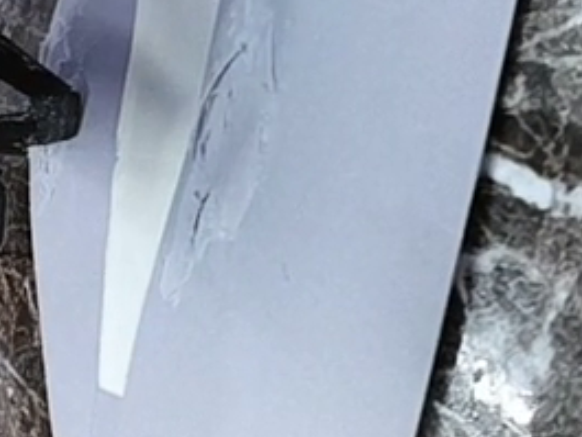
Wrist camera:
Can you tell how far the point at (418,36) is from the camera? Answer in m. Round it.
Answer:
0.14 m
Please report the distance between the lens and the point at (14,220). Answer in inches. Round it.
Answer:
11 in
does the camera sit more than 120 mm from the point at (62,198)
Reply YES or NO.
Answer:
YES
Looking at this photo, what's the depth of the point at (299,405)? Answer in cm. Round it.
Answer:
16 cm
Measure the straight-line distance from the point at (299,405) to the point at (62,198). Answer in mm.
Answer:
120 mm
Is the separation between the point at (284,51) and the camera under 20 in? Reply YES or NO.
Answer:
YES
